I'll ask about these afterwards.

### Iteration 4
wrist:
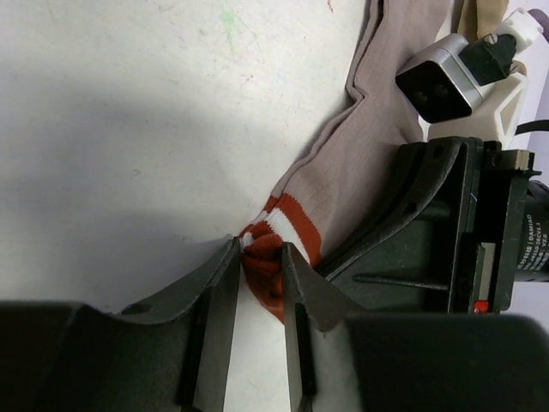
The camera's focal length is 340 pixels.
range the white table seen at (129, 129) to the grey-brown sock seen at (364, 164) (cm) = 13.8
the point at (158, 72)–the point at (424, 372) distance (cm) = 11.4
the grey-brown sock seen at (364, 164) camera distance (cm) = 20.2

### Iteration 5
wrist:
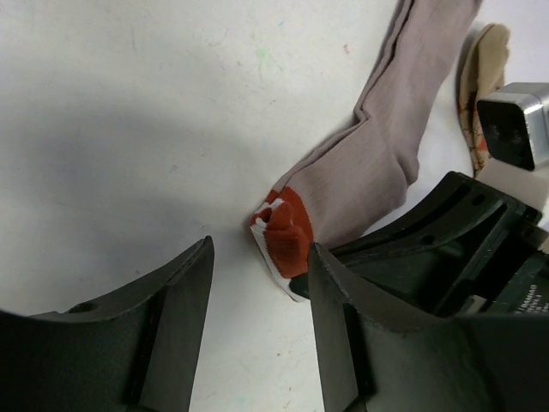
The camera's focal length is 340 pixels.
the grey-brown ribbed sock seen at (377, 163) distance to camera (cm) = 24.7

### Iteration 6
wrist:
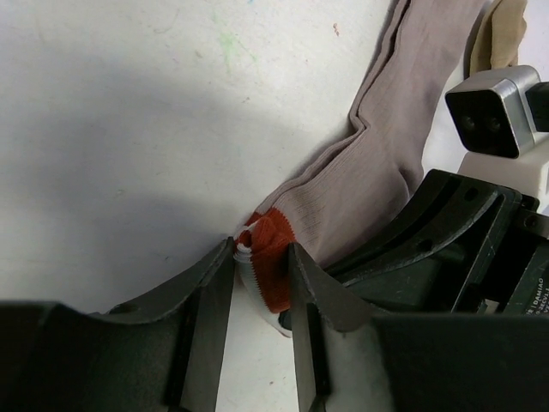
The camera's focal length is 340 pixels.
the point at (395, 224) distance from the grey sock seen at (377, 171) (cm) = 3.7

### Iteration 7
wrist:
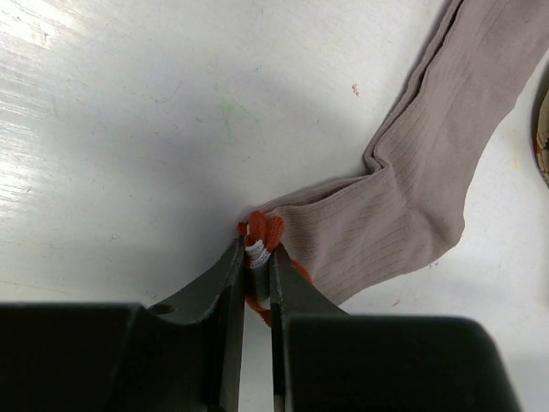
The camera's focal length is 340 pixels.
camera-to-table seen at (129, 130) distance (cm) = 12.1
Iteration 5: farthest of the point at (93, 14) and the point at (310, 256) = point at (310, 256)
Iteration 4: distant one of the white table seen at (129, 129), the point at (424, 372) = white table seen at (129, 129)
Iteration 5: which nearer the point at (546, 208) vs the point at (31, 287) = point at (31, 287)
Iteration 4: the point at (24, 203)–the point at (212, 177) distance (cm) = 6.3
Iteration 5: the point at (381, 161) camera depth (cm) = 24.8
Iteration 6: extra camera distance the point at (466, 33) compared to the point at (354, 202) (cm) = 4.5
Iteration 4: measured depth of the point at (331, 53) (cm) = 17.0
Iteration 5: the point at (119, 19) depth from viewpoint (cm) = 11.7
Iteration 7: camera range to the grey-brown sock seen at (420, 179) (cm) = 19.8
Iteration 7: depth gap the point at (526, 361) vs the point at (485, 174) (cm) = 15.5
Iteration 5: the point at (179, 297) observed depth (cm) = 9.8
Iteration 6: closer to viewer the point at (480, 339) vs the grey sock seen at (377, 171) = point at (480, 339)
